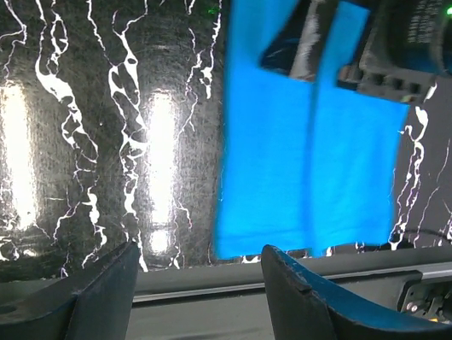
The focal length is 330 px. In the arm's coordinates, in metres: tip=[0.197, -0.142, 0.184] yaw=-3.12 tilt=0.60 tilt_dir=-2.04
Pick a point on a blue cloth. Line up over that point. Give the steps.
Blue cloth: pixel (310, 149)
Going straight down, the gripper lands at: (142, 166)
Gap right in the picture ≈ 0.173 m
Gap up in the picture ≈ 0.011 m
Picture right, in the arm's axes = (cos(yaw), sin(yaw)) = (cos(-3.12), sin(-3.12)) = (-1.000, -0.022)
Picture up, in the arm's axes = (-sin(yaw), cos(yaw)) = (0.022, -1.000)
Move = gap right × picture right + gap up × picture up = 0.173 × (-1.000, -0.022) + 0.011 × (0.022, -1.000) = (-0.173, -0.015) m
Target = tip + move = (0.197, -0.142) + (-0.173, -0.015) = (0.024, -0.157) m
Distance to move = √((-0.173)² + (-0.015)²) = 0.174 m
Lined up to begin with (within 0.02 m)? 0.174 ≥ 0.02, so no
